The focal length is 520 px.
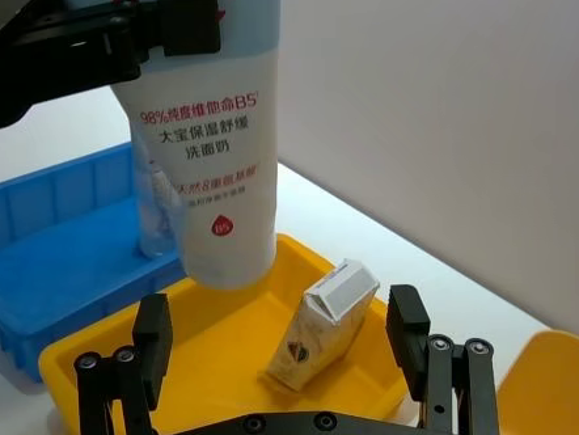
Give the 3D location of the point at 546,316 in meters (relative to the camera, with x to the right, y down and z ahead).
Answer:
(0.277, 0.107, 0.568)

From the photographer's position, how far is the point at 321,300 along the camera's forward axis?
363 mm

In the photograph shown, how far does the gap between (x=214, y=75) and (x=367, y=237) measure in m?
0.483

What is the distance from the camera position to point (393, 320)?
0.578ft

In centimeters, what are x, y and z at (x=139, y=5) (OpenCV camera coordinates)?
(-3.9, -5.6, 13.4)

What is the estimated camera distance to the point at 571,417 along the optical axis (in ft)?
1.307

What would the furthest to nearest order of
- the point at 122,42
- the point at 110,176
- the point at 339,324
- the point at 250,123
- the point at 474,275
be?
the point at 474,275 → the point at 110,176 → the point at 339,324 → the point at 250,123 → the point at 122,42

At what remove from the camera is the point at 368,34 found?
1.866 ft

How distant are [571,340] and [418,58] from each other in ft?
1.022

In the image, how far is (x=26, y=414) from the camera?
14.41 inches

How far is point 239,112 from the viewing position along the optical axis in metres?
0.168

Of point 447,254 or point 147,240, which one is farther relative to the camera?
point 447,254

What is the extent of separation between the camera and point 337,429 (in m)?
0.115

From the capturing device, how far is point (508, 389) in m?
0.401

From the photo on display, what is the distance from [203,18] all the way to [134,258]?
41.1 centimetres

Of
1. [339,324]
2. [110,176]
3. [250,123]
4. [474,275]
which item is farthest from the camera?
[474,275]

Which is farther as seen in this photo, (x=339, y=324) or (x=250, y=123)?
(x=339, y=324)

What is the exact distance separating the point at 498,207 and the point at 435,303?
0.121 m

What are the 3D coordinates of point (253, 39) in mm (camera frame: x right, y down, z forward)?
(-11, -53, 153)

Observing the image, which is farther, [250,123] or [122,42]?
[250,123]

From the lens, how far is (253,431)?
0.372 ft

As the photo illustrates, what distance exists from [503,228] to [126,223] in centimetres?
40.5

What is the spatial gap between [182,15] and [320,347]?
0.291 meters
